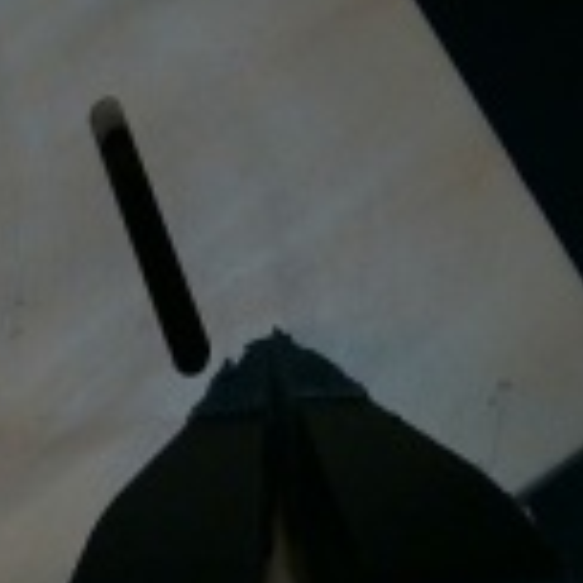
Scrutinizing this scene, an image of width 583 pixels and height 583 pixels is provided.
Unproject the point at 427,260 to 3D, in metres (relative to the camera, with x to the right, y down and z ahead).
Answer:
(0.024, -0.004, 0.133)

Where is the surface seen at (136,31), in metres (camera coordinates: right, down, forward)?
(-0.033, -0.041, 0.156)

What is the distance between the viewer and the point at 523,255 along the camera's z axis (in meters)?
0.132

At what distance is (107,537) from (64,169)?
0.077 metres

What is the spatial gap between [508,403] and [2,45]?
4.59 inches

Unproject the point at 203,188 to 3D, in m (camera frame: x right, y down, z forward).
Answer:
(-0.017, -0.015, 0.142)

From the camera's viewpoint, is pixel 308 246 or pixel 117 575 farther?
pixel 308 246

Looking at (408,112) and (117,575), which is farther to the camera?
(408,112)

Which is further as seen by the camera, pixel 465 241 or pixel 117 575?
pixel 465 241

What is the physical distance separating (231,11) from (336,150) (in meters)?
0.034

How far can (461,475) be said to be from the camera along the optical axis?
0.307 feet

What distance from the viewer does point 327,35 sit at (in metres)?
0.151

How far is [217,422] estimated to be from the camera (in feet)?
0.362

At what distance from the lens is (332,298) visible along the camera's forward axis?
13.3cm

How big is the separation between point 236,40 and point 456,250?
0.182ft

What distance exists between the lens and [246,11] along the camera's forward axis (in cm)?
15.5

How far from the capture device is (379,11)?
15.2cm

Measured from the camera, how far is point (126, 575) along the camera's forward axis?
7.9 cm

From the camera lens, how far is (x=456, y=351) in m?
0.128

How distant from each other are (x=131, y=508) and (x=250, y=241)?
2.20 inches

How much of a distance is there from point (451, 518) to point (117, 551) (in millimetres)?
38
